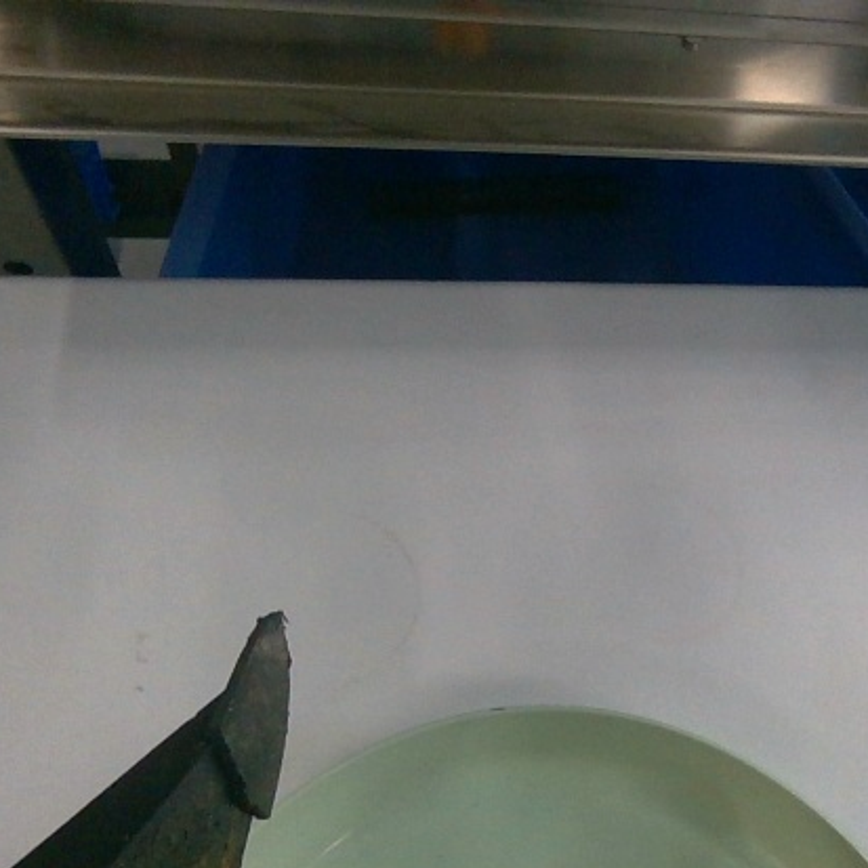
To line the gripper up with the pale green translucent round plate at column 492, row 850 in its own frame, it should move 2 centimeters left and 10 centimeters down.
